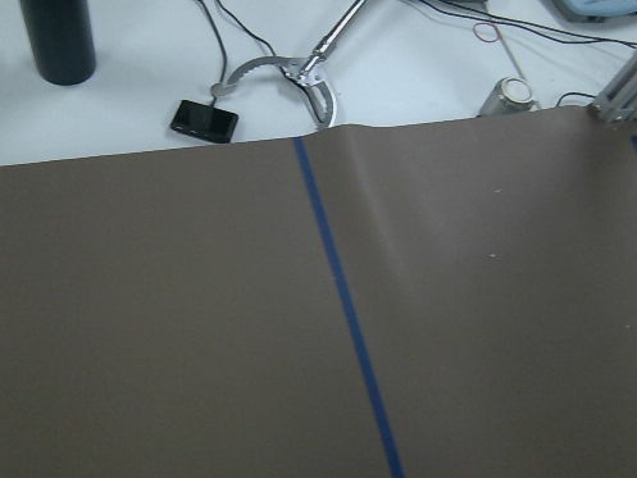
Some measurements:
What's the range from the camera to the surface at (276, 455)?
453mm.

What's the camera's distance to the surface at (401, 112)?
812mm.

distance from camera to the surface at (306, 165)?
598mm.

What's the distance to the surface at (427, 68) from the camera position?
862mm.

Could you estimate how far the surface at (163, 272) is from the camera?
511mm.

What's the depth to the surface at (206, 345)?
486mm.

